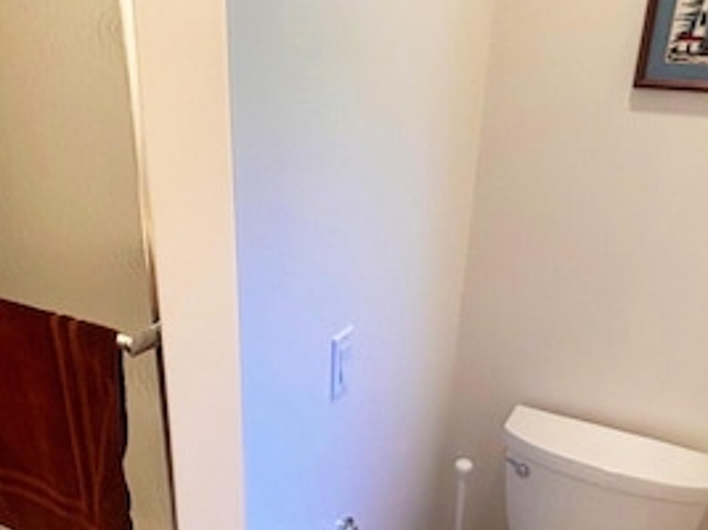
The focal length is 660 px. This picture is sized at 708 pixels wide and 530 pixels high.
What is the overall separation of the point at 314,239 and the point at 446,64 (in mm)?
518

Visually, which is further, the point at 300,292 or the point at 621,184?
the point at 621,184

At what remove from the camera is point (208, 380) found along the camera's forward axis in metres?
0.86

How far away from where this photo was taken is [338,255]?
1029 mm

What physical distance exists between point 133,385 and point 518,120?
37.8 inches

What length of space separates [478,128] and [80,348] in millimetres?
940

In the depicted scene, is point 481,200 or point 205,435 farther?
point 481,200

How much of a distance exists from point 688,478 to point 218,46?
1259mm

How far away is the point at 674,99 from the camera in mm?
1343

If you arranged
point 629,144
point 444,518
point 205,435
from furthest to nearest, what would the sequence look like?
point 444,518 > point 629,144 > point 205,435

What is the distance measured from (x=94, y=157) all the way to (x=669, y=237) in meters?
1.12

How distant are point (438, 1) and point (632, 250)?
66 cm

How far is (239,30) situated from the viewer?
74 centimetres

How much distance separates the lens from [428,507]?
5.76ft

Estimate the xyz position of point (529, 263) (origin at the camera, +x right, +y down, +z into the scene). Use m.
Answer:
(0.41, 0.01, 1.55)

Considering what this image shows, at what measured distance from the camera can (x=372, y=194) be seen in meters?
1.10

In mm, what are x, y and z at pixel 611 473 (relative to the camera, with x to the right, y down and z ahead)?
(556, 455, 1371)

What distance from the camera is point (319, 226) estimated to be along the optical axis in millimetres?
962

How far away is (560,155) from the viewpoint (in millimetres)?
1460

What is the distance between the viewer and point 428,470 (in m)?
1.69

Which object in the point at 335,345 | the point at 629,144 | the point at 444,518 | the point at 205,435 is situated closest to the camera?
the point at 205,435

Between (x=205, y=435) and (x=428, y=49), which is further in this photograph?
(x=428, y=49)

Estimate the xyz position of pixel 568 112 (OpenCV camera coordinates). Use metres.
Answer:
(0.45, -0.30, 1.43)
